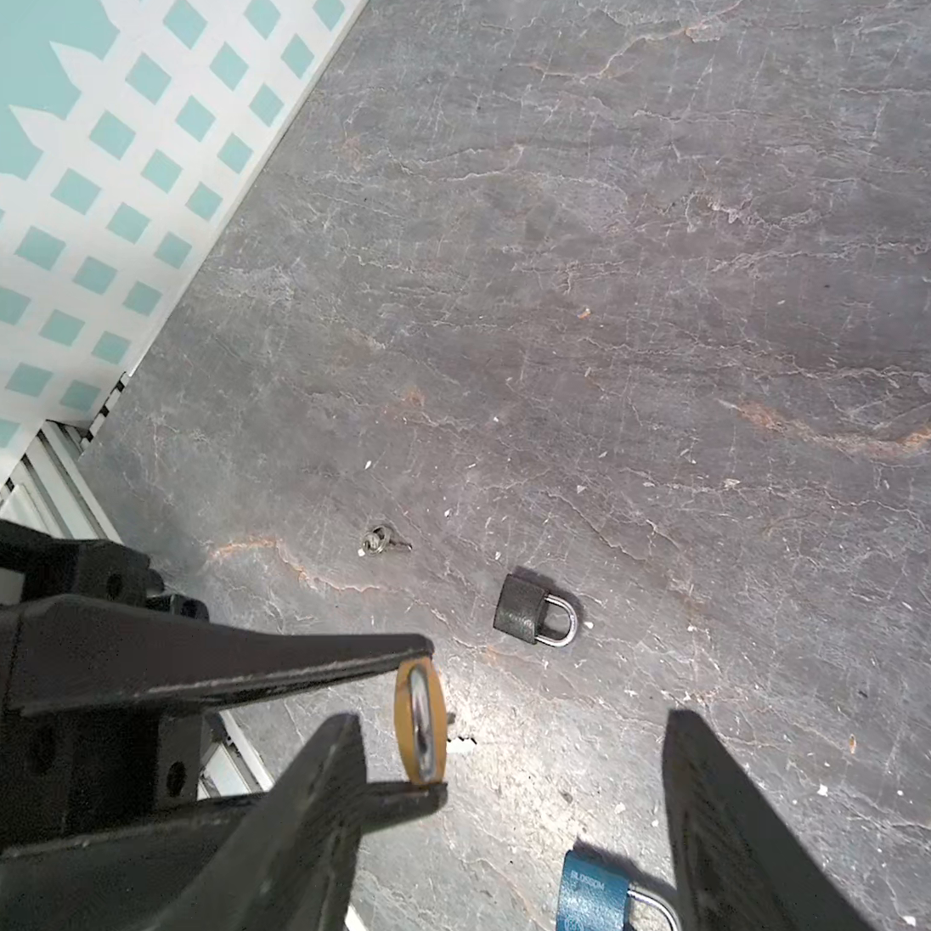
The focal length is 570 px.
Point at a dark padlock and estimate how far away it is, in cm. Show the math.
Position in the image: (524, 597)
Endpoints: (498, 600), (578, 630)
Size in pixels = √((578 − 498)² + (630 − 600)²) = 85 px
True size ≈ 5.0 cm
Depth = focal length × true size ÷ size in pixels = 570 × 5.0 ÷ 85 = 33.5 cm
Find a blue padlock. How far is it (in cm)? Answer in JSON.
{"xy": [592, 905], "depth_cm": 28.8}
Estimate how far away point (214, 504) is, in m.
0.483
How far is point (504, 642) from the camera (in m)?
0.355
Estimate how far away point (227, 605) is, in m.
0.451
